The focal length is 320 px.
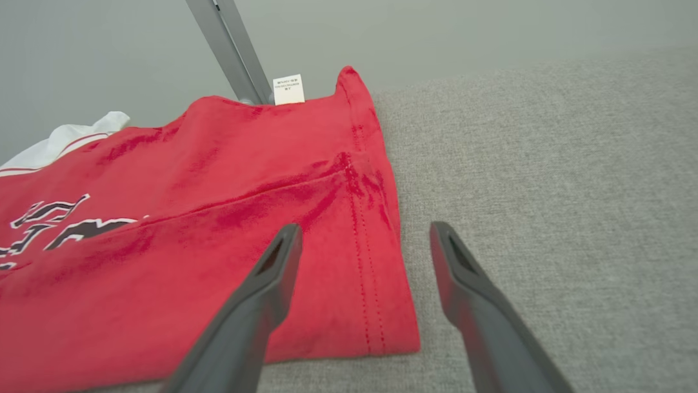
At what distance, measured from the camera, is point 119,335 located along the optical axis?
13.2 cm

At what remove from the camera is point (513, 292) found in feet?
0.394

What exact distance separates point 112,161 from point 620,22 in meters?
0.715

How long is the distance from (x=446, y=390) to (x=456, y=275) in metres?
0.048

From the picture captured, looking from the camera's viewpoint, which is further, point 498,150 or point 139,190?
point 139,190

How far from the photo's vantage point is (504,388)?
2.28 inches

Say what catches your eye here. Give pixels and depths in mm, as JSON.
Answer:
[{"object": "red hem", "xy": [367, 279], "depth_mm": 127}, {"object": "grey metal post", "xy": [225, 38], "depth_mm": 560}]

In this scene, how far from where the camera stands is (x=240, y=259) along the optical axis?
14.7 centimetres

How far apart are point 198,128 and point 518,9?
51.4 centimetres

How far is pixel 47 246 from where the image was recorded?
0.628 ft

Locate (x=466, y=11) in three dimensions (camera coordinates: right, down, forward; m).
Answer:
(0.185, -0.292, 0.504)

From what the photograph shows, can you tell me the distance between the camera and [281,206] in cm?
15.9

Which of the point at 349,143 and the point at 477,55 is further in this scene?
the point at 477,55

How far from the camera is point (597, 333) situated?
0.342 feet

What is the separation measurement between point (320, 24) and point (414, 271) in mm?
514

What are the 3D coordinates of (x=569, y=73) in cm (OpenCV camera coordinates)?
(16.0, -8.9, 22.8)

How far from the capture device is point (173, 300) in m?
0.139

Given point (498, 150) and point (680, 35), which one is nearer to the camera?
point (498, 150)
